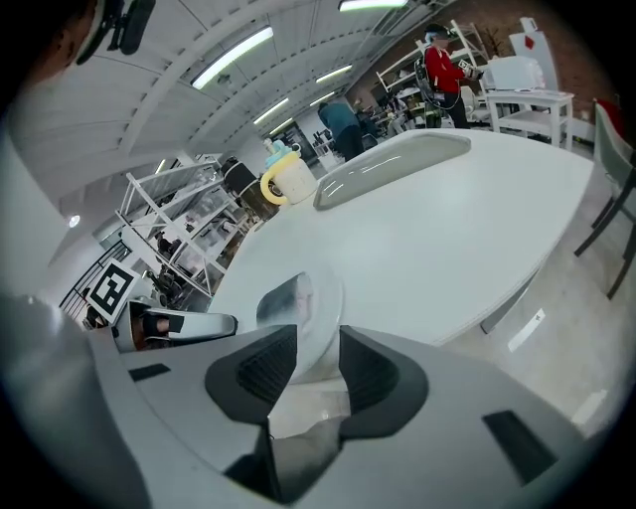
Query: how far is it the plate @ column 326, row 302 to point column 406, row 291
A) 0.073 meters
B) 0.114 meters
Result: A
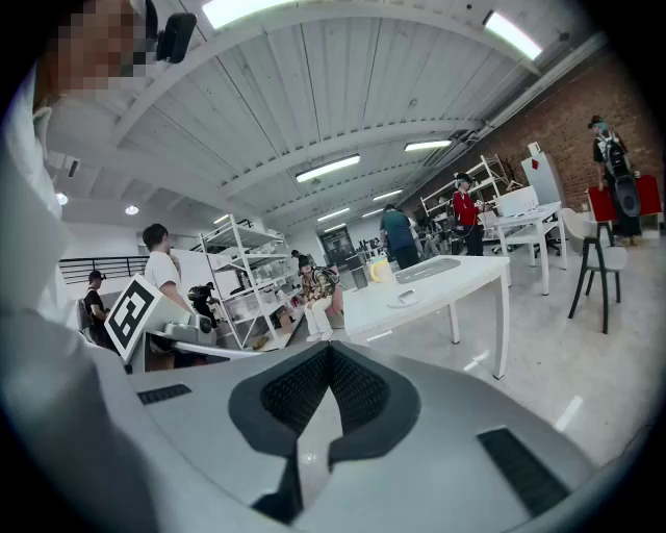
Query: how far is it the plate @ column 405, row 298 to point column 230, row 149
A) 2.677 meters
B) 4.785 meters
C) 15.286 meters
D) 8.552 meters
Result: A
